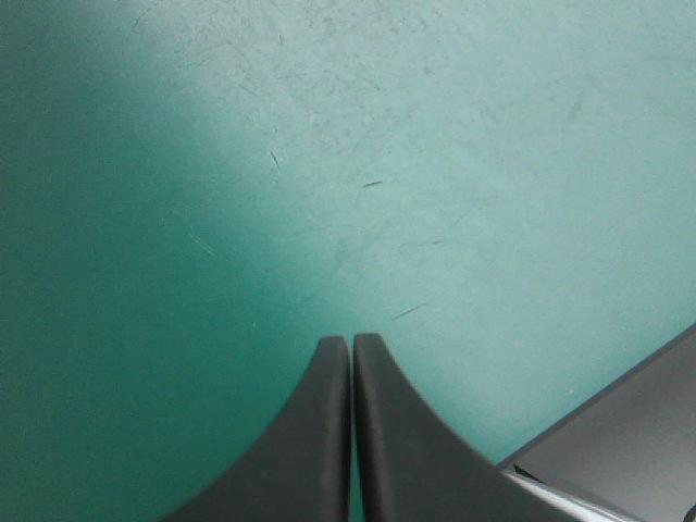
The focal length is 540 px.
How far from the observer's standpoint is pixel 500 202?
24.5cm

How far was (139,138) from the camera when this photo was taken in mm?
282

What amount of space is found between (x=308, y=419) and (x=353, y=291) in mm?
161

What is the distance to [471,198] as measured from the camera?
0.247 m

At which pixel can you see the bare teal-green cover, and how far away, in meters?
(359, 163), 0.261 meters

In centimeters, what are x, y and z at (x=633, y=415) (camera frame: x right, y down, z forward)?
(11.2, 7.1, 21.0)

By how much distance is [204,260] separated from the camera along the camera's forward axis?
0.257 m

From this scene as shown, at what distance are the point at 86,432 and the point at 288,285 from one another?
4.33 inches

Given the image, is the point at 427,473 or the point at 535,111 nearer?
the point at 427,473

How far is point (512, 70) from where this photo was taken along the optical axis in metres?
0.262

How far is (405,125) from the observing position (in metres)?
0.263

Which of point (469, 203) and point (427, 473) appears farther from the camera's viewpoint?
point (469, 203)

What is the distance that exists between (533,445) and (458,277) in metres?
0.072

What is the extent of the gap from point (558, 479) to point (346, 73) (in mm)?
206

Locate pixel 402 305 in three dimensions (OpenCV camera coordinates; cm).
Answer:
(2.6, 3.1, 23.8)

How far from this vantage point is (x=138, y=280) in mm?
259

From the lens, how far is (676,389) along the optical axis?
0.692 feet

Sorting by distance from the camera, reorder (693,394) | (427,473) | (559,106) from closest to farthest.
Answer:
(427,473) → (693,394) → (559,106)
